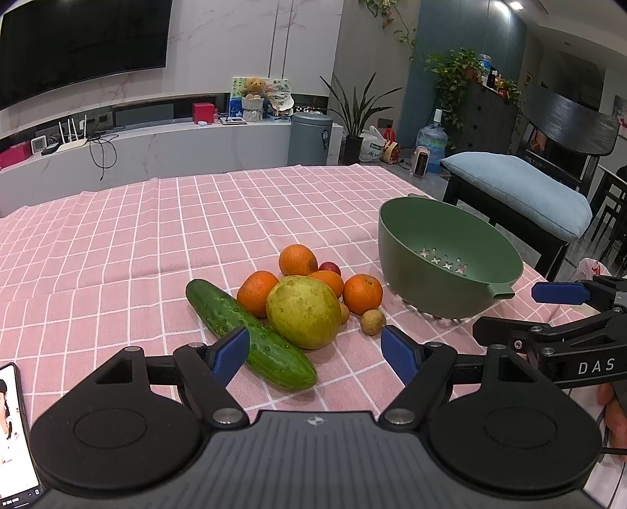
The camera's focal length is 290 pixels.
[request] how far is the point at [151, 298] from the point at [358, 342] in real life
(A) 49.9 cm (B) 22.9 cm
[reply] B
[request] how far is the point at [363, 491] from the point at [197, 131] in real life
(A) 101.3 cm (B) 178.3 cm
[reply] B
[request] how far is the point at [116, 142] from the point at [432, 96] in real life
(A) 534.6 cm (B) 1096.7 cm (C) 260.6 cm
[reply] C
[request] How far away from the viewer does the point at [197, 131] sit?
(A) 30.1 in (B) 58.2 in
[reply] B
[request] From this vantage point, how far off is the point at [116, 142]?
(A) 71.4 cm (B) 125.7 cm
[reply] B
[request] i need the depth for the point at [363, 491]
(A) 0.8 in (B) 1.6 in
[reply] B
